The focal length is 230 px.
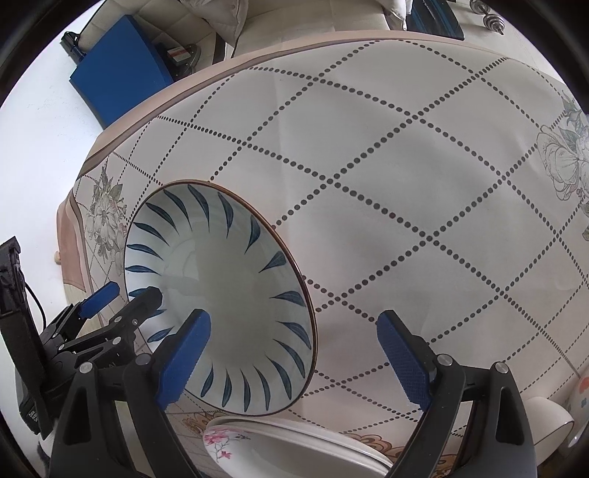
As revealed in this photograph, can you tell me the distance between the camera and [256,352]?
6.07 inches

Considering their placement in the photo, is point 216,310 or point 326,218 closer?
point 326,218

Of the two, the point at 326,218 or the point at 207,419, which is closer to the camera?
the point at 326,218

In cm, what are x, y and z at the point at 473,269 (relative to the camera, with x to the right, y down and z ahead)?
(9.8, 1.1, 9.5)

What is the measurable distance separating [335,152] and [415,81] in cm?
6.7

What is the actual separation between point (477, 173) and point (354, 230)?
0.078 m

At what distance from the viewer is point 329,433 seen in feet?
0.397

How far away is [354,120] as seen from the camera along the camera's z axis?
10.5 centimetres

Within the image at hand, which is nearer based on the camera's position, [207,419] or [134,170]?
[134,170]

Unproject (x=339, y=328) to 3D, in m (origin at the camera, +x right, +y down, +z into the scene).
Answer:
(0.028, 0.047, 0.128)

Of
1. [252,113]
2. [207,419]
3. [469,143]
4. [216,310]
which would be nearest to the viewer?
[469,143]

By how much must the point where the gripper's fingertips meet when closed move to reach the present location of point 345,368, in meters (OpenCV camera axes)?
(0.033, 0.042, 0.002)

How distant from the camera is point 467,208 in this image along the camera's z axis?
0.092 metres

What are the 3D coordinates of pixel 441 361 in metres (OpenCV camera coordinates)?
(0.054, 0.041, 0.062)

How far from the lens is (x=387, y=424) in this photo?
0.127 metres

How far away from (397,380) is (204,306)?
0.495ft

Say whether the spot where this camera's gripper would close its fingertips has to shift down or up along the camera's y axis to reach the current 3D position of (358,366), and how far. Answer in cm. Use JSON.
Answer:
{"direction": "down", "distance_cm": 3.8}

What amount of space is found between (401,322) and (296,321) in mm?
64

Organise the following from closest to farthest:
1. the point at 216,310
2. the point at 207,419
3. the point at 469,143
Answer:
the point at 469,143 → the point at 216,310 → the point at 207,419

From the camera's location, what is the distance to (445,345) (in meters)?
0.105

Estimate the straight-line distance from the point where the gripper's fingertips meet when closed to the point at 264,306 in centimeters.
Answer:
2.5

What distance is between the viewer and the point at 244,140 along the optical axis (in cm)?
13.0

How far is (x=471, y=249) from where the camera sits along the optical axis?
94 millimetres

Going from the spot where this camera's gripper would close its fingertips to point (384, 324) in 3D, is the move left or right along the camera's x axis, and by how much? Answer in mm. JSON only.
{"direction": "right", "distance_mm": 43}

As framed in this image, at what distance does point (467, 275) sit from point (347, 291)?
7.1 cm

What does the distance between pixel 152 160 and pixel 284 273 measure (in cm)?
15.8

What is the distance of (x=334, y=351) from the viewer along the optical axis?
132mm
